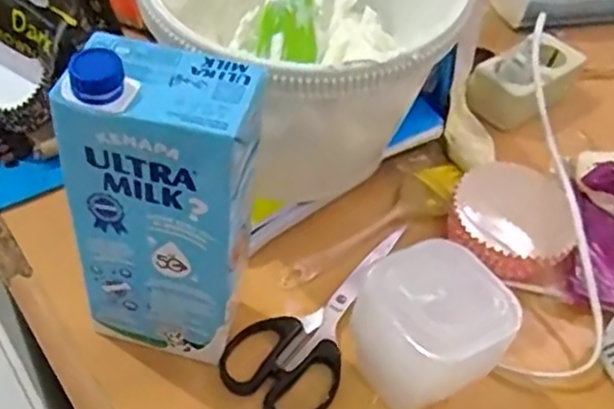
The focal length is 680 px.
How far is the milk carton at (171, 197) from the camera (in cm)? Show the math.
Opposite edges: (156, 43), (156, 348)
Physical span ≈ 17.8 cm
Span in pixels = 348 - 43 = 305 px
Depth = focal length × physical span / span in pixels = 680 × 17.8 / 305 = 39.7 cm
